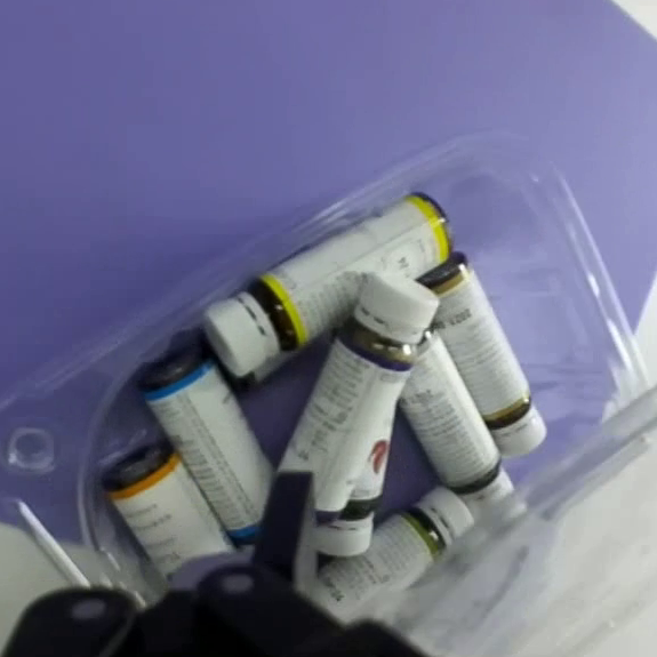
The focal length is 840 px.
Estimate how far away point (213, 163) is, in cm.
26.8
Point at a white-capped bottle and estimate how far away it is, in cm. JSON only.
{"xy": [294, 303], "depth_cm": 23.8}
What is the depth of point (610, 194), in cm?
34.5
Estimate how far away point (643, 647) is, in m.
0.398
